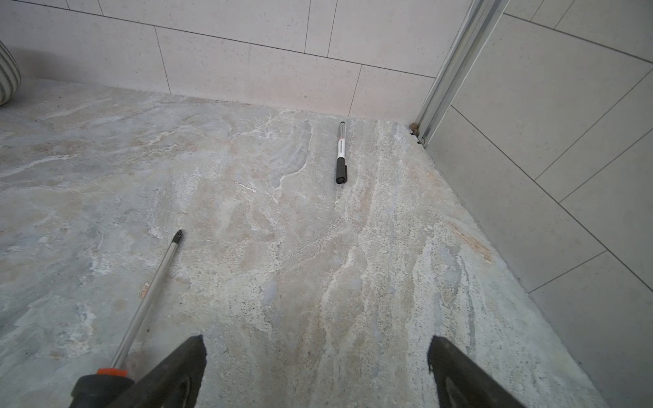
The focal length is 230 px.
Operator: Which of the two gets the larger horizontal pixel coordinate, the screwdriver at (100, 387) or the marker at (341, 167)?
Robot: the marker
Operator: Which direction in the camera image, right or left, would you advise sending the gripper so it ends up farther from the screwdriver at (100, 387)?
Robot: right
Operator: If the marker at (341, 167) and the screwdriver at (100, 387) swapped places, would the marker at (341, 167) end up closer to the camera than it is now?
Robot: yes
